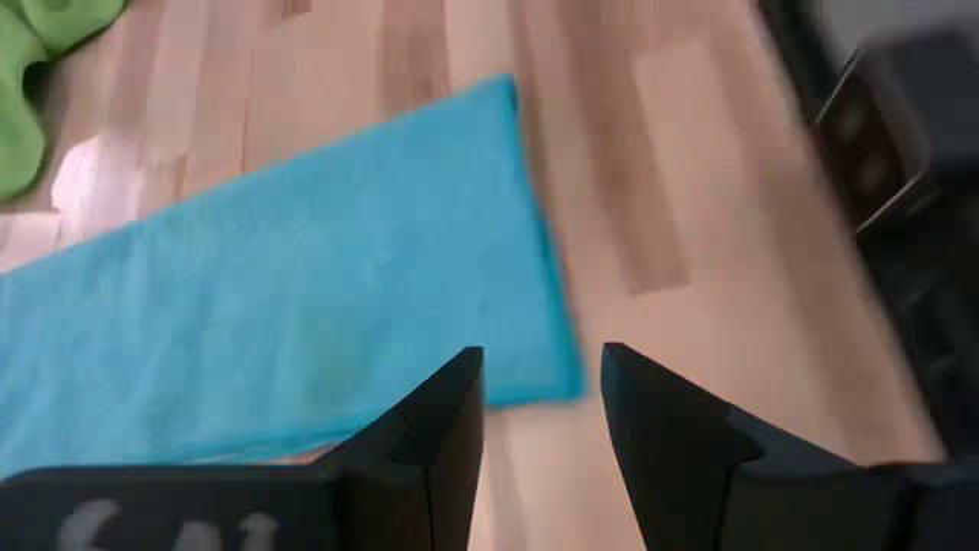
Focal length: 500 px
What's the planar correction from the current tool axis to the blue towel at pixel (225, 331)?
left 14.5 cm, down 5.2 cm
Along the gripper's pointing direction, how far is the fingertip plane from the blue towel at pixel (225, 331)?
approx. 12.6 cm
